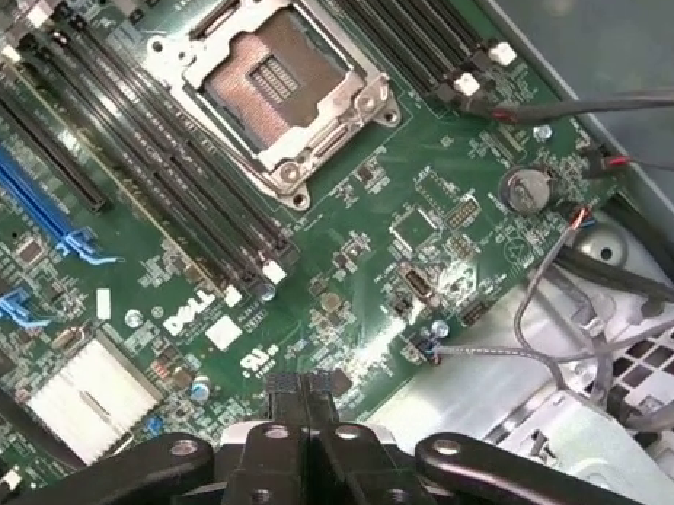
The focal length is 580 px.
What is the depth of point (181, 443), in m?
0.101
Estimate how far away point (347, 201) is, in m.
0.263
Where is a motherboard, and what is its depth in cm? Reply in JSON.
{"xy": [153, 153], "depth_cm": 26.0}
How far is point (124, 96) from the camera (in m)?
0.257
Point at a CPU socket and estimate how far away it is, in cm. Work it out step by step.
Location: (267, 73)
Endpoints: (211, 13), (338, 150)
Size in pixels = √((338 - 211)² + (150 - 13)²) = 187 px
Physical size ≈ 8.3 cm
Depth = focal length × physical size / size in pixels = 580 × 8.3 / 187 = 25.7 cm
